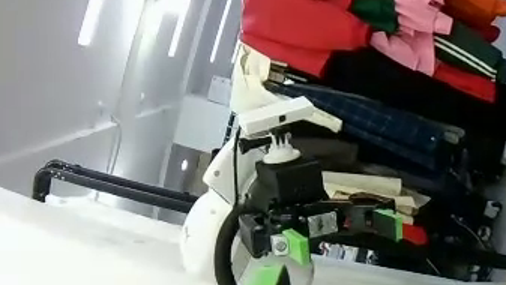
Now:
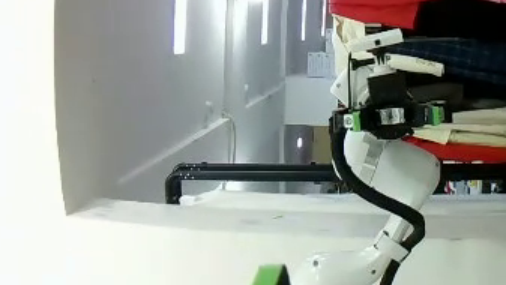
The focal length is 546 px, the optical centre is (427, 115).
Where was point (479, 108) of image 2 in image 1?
[370, 174]
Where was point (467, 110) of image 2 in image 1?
[357, 173]
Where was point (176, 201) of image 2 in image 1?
[42, 199]
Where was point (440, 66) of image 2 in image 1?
[338, 122]
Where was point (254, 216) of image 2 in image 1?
[116, 234]
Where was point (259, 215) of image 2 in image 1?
[121, 234]
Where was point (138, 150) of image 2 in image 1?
[18, 135]
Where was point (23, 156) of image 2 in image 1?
out of view
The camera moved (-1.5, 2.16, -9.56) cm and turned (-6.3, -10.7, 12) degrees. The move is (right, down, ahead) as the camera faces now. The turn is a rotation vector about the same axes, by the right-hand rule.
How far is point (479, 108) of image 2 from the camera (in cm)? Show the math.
Match in image 1: (370, 174)
Lens distortion: small
With the camera's turn undone = (370, 174) rotated by (6.3, 10.7, -12) degrees = (479, 114)
Disparity in y = 114 − 108 = 6 px, too small to triangulate
Depth ≈ 197.6 cm
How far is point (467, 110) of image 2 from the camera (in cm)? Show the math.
Match in image 1: (357, 173)
Lens distortion: small
With the camera's turn undone = (357, 173) rotated by (6.3, 10.7, -12) degrees = (466, 115)
Disparity in y = 115 − 110 = 5 px, too small to triangulate
Depth ≈ 196.6 cm
